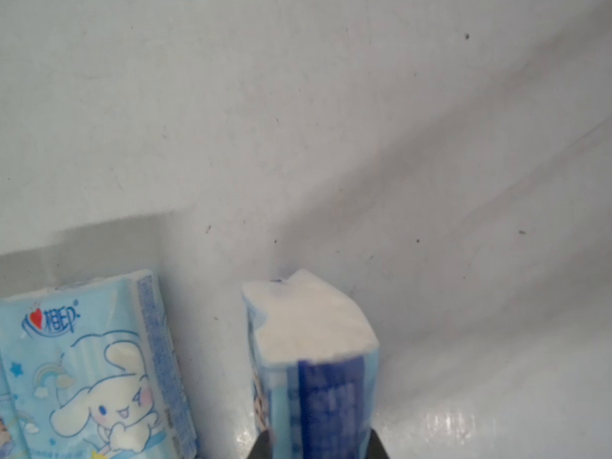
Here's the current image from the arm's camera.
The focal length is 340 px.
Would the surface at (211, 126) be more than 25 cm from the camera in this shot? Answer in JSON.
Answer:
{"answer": false}
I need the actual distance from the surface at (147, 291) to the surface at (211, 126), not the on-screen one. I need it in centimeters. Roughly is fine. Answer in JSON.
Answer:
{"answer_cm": 6}
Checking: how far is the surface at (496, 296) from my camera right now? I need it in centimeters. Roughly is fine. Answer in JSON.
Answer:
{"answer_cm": 11}
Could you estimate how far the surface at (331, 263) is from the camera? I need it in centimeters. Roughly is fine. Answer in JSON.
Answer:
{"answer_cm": 12}
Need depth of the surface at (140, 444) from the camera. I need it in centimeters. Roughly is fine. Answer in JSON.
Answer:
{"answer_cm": 11}
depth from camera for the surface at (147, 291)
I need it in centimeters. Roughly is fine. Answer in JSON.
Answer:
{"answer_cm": 12}
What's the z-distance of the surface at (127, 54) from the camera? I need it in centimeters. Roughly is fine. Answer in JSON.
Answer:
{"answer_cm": 13}
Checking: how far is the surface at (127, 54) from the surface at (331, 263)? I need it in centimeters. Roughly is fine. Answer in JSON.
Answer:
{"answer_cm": 10}
